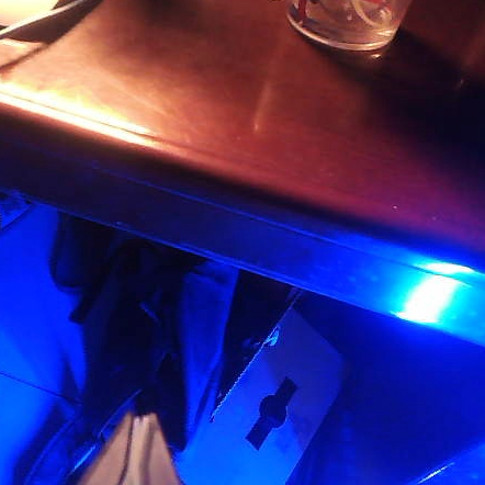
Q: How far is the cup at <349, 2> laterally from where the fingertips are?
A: 4.0 in to the right
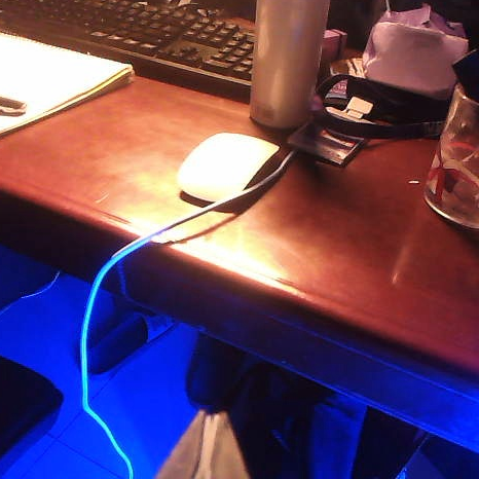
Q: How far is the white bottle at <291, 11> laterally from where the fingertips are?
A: 1.4 in to the right
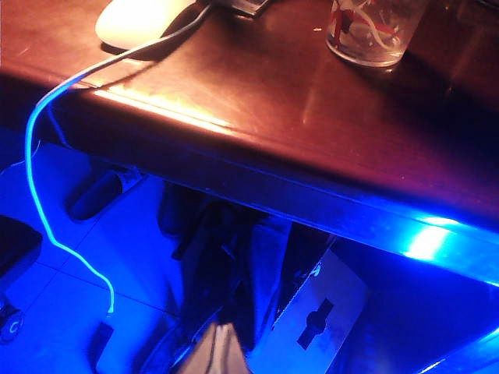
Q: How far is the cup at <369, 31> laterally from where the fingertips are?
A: 4.0 in to the right
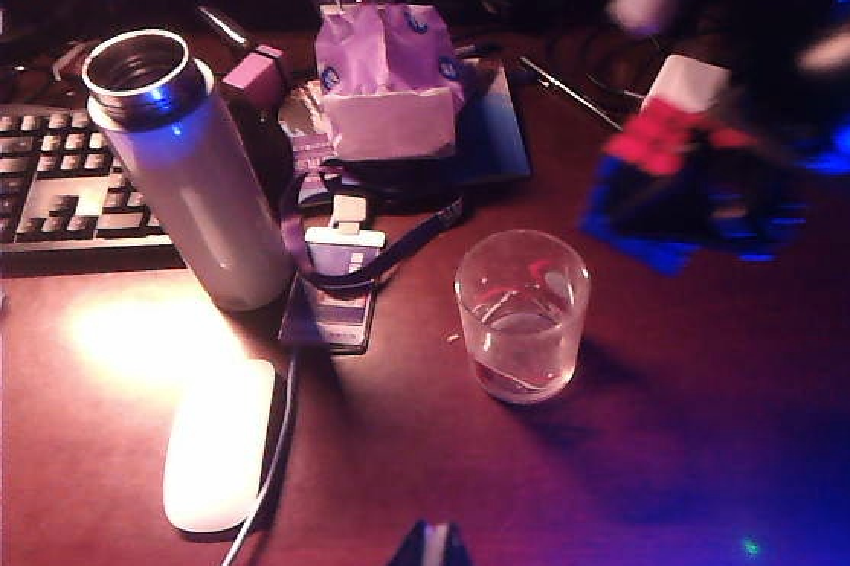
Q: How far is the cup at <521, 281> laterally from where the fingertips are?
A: 0.8 in to the right
